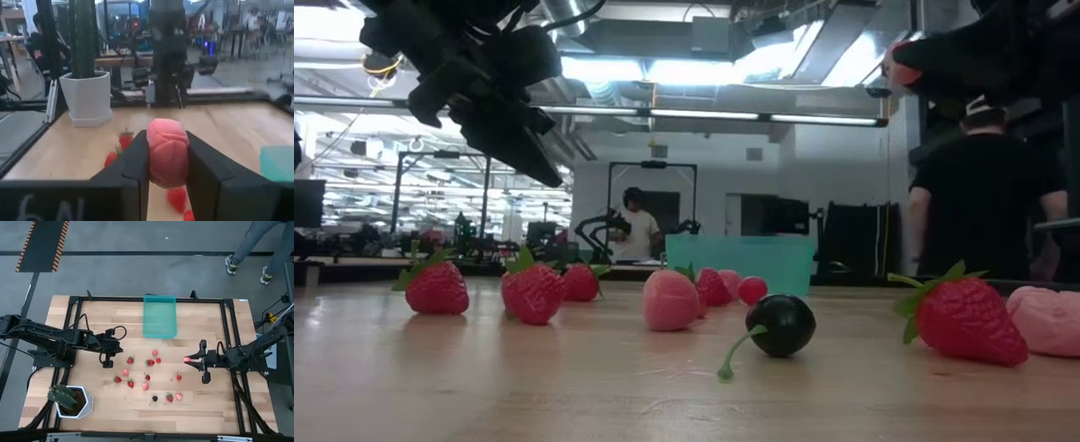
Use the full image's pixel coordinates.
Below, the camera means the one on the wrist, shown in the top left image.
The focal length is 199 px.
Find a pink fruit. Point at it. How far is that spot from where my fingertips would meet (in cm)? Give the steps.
Where the fingertips would meet: pixel (161, 144), depth ≈ 10.9 cm
Pink fruit: pixel (168, 150), depth ≈ 8.7 cm
Forward = object depth - fingertip depth = 8.7 - 10.9 = -2.2 cm
Right of the fingertips ≈ 0.1 cm
Down from the fingertips ≈ -0.1 cm
Total distance = √(forward² + right² + down²) = √((-2.2)² + 0.1² + (-0.1)²) = 2.2 cm
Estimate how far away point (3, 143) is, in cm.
215.7
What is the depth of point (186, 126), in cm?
55.7
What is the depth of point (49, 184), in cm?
3.5
